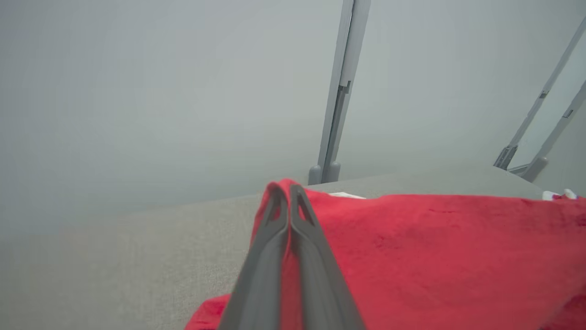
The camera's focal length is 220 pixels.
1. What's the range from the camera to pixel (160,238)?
about 30.2 cm
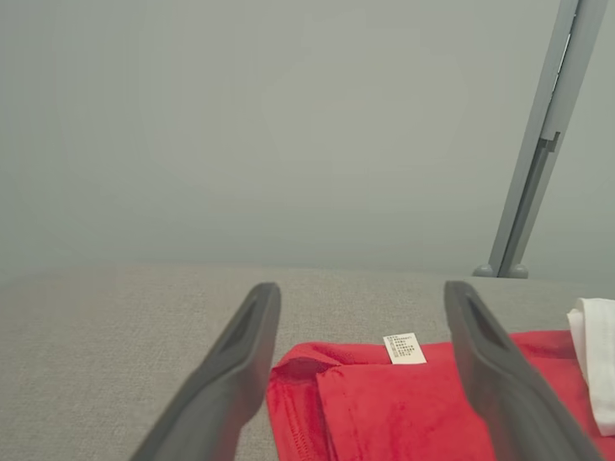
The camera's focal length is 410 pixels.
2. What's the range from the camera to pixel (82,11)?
about 61.9 cm
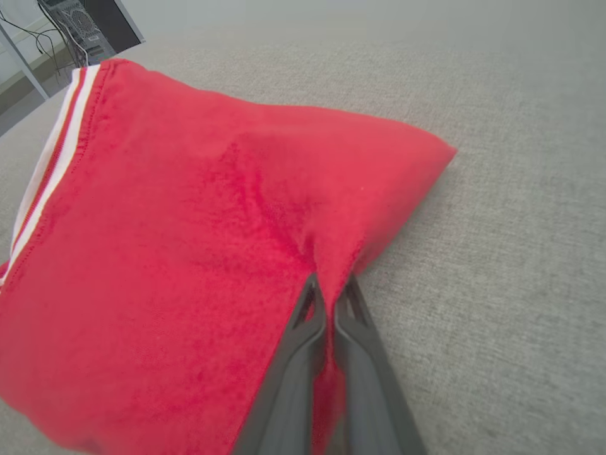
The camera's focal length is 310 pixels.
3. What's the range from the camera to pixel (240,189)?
about 13.8 cm
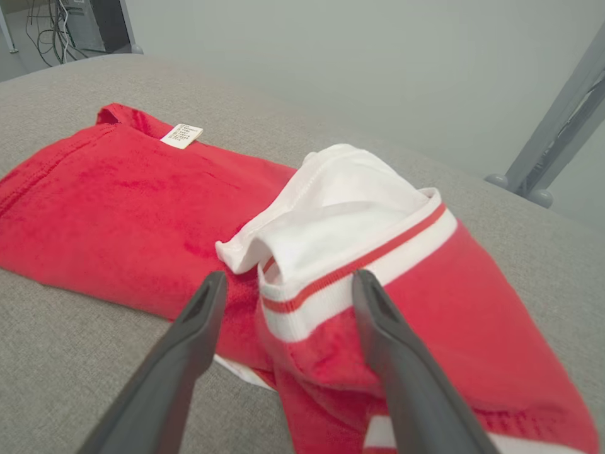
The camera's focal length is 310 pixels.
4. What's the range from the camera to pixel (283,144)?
about 32.1 cm
